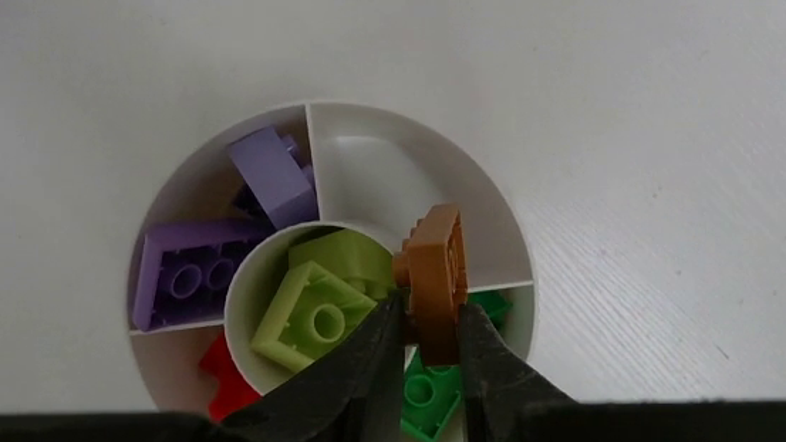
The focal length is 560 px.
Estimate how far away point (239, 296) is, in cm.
18.0
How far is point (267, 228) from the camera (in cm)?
22.1
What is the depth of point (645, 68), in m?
0.297
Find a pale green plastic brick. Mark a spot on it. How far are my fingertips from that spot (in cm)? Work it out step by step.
Where the fingertips would meet: pixel (429, 313), depth: about 14.9 cm
Pale green plastic brick: pixel (316, 309), depth: about 18.8 cm
Forward = object depth - fingertip depth = 18.8 - 14.9 = 3.9 cm
Right of the fingertips: about -4.0 cm
Down from the fingertips: about 0.3 cm
Distance = sqrt(forward^2 + right^2 + down^2) = sqrt(3.9^2 + (-4.0)^2 + 0.3^2) = 5.6 cm
